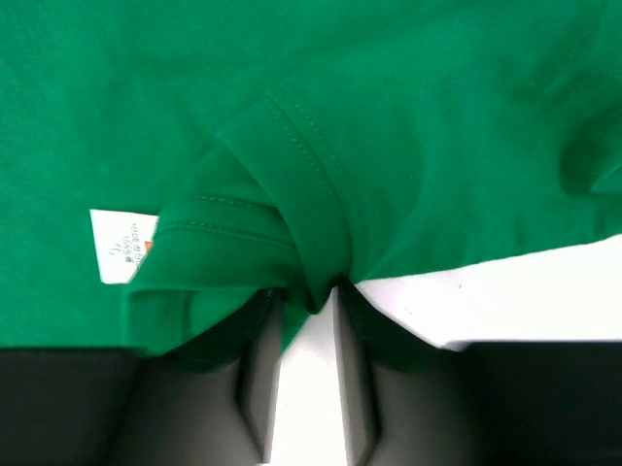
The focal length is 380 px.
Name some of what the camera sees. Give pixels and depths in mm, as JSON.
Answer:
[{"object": "small white label", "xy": [121, 245], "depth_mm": 163}]

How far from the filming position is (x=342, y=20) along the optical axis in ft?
0.421

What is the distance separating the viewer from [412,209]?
0.485ft

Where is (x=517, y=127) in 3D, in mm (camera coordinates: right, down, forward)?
(77, -38, 140)

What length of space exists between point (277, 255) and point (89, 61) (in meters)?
0.097

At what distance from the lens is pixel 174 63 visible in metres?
0.139

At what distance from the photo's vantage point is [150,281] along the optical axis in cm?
14.8

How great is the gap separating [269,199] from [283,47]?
0.054 meters

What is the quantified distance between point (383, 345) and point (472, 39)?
106 millimetres

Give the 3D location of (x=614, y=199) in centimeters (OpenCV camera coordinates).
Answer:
(11.9, -1.2, 14.6)

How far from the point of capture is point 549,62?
0.425ft

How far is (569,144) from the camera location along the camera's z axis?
0.141 m

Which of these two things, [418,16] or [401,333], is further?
[418,16]

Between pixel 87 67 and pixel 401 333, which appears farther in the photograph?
pixel 87 67

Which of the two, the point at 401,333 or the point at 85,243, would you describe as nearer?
the point at 401,333

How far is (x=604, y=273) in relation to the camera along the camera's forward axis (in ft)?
0.543

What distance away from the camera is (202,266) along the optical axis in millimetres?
145

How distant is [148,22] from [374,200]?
0.102 metres
